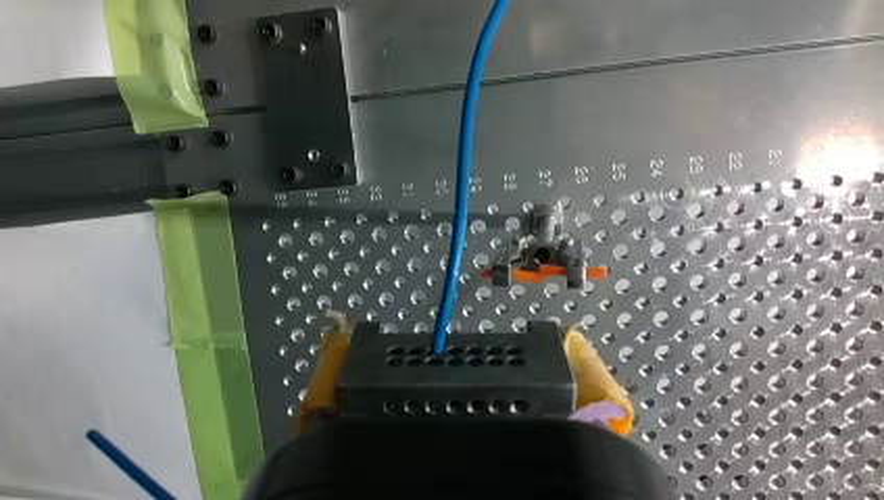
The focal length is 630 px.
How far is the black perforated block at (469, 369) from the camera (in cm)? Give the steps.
Real size ~ 3.9 cm
Endpoints: (342, 369), (568, 369)
Size in pixels = 568 - 342 = 226 px
Distance = focal length * real size / size in pixels = 630 * 3.9 / 226 = 10.9 cm
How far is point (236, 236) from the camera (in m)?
0.390
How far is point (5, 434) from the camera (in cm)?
45.1
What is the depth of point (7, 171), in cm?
41.4
